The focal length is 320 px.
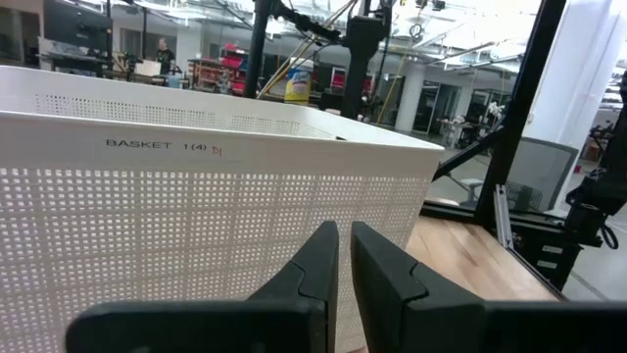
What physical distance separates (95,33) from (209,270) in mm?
3731

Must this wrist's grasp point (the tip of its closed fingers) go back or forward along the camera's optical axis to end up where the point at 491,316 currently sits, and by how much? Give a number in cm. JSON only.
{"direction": "back", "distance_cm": 7.4}

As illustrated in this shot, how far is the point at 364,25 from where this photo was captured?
0.690m

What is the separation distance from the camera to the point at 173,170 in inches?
5.97

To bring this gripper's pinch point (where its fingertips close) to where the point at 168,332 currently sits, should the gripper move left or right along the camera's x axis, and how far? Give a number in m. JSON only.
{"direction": "left", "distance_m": 0.027}

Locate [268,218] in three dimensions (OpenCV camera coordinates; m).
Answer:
(-0.028, 0.023, 0.186)

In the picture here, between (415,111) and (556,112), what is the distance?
1.667m

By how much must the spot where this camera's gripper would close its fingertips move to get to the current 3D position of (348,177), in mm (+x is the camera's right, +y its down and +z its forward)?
(10, -20, 93)

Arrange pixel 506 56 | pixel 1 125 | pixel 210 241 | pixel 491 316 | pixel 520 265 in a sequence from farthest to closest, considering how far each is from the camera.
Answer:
pixel 506 56, pixel 520 265, pixel 210 241, pixel 1 125, pixel 491 316

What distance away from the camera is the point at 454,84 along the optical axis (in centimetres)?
442.3

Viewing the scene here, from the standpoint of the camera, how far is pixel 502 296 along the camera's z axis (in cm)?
44.0

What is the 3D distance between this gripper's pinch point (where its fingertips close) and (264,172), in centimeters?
7.8

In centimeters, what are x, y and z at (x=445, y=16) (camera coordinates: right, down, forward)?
(179.3, -226.2, 437.0)

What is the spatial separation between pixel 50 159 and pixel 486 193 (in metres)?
0.755

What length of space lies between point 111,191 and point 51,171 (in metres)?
0.023

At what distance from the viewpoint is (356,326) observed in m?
0.267

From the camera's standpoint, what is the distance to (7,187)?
0.413ft

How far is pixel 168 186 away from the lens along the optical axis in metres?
0.153

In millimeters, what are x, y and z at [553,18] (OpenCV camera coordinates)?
(477, -324, 632)

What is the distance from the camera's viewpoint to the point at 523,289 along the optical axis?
18.61 inches

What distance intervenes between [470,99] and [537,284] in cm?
447.0

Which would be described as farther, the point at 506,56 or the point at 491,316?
the point at 506,56

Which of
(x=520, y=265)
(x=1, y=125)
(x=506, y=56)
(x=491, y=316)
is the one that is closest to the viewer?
(x=491, y=316)

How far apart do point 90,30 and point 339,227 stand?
3.748m

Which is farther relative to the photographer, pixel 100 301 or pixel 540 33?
pixel 540 33

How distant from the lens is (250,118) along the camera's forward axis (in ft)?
1.251
